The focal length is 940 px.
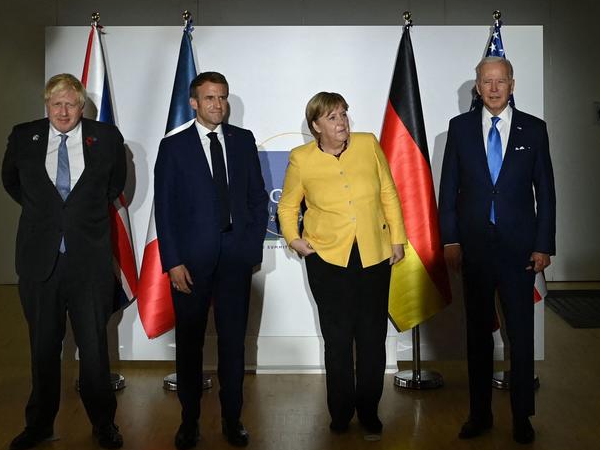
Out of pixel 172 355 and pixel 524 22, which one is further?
pixel 524 22

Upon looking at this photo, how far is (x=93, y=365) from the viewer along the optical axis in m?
3.97

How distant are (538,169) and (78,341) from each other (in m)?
2.07

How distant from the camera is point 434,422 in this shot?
4353 mm

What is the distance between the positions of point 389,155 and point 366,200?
986 mm

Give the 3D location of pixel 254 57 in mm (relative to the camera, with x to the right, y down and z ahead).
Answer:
(-251, -925, 5211)

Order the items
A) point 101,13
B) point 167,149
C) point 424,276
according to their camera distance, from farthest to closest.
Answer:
1. point 101,13
2. point 424,276
3. point 167,149

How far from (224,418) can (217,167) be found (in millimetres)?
1083

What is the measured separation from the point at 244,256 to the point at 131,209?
1526 mm

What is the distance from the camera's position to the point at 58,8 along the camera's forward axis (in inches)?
357

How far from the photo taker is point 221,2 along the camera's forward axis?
8893mm

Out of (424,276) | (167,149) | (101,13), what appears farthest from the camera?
(101,13)

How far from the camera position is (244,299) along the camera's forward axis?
400cm

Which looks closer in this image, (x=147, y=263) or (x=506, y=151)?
(x=506, y=151)

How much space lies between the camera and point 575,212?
365 inches

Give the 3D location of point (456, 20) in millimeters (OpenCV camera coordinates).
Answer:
(1492, -1950, 8986)

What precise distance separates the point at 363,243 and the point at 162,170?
2.94 feet

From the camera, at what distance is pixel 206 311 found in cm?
401

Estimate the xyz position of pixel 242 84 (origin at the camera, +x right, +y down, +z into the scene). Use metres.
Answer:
(-0.32, -0.78, 5.22)

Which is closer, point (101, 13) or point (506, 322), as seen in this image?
point (506, 322)

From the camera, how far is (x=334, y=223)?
3976 millimetres

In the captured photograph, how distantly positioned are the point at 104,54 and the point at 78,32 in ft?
0.77

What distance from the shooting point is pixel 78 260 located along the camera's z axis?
3872 millimetres
